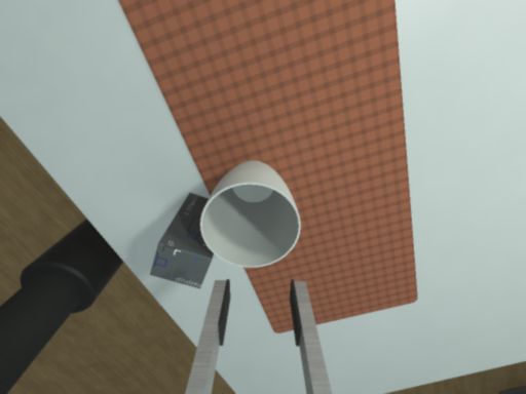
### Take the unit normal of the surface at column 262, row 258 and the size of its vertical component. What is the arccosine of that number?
Roughly 89°

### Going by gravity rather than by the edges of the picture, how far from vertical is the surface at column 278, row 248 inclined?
Roughly 2°

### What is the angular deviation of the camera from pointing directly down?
Roughly 25°

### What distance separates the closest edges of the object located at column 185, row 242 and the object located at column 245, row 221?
Roughly 5 mm

